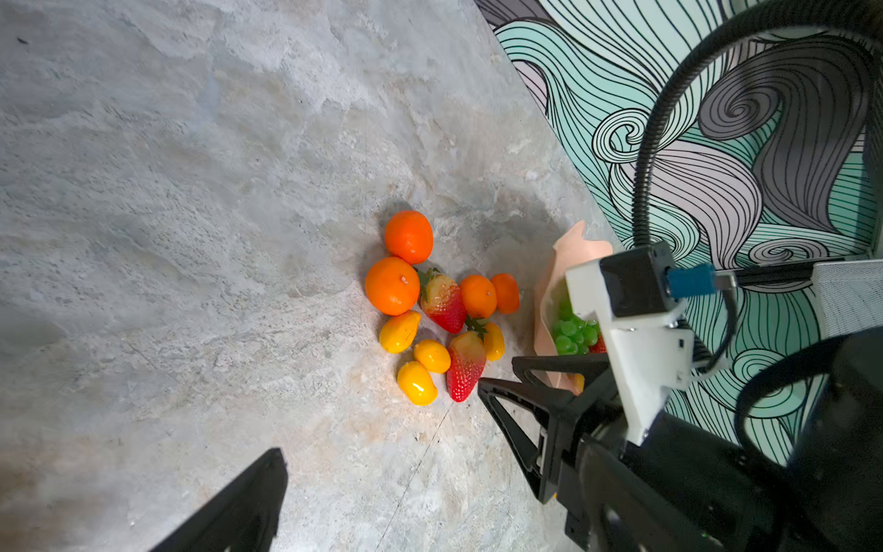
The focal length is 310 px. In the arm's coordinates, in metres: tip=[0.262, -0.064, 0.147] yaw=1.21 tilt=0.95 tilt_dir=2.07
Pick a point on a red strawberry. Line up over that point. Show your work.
Red strawberry: pixel (443, 307)
Spot straight below the gripper: (280, 405)
Offset right in the picture ≈ 0.116 m
Offset up in the picture ≈ 0.065 m
Picture right, in the arm's axes = (cos(yaw), sin(yaw)) = (cos(1.21), sin(1.21)) = (0.353, 0.936)
Picture up, in the arm's axes = (-sin(yaw), cos(yaw)) = (-0.936, 0.353)
Move = offset right * picture right + offset up * picture up = 0.116 * (0.353, 0.936) + 0.065 * (-0.936, 0.353) = (-0.020, 0.132) m
New position = tip + move = (0.262, -0.064) + (-0.020, 0.132) = (0.242, 0.068) m
Distance to move = sqrt((-0.020)^2 + 0.132^2) = 0.134 m
Lined up to begin with (within 0.02 m)? 0.134 >= 0.02, so no
